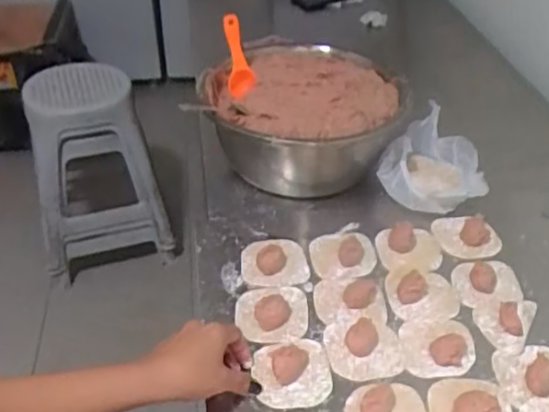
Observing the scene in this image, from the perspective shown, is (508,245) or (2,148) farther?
(2,148)

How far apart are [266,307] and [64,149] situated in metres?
1.147

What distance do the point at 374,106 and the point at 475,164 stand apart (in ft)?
0.522

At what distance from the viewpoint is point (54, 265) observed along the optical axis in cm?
181.3

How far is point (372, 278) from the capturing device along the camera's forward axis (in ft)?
2.365

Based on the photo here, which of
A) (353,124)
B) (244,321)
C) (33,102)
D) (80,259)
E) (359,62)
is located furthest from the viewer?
(80,259)

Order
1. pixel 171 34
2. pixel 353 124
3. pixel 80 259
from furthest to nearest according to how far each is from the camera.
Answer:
pixel 171 34 > pixel 80 259 > pixel 353 124

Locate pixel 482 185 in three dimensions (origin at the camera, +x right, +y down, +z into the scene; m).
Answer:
(0.276, -0.027, 0.819)

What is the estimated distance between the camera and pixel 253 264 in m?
0.749

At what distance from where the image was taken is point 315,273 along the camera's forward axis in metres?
0.738

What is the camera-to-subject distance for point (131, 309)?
1.966 metres

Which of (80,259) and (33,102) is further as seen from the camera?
(80,259)

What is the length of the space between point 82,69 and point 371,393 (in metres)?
1.334

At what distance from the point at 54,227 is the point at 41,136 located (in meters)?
0.253

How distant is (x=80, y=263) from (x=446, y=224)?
131.7cm

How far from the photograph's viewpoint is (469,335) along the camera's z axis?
0.659 meters

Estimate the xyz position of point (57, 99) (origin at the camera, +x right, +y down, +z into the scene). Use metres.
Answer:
(-0.544, -0.267, 1.605)

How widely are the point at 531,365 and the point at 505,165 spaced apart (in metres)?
0.361

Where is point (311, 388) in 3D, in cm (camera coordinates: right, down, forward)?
(3.6, 17.8, 61.1)

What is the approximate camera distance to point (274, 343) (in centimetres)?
65.0

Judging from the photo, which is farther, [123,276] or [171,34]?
[171,34]

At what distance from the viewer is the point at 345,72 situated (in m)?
0.920

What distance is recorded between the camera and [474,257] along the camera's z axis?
29.79 inches
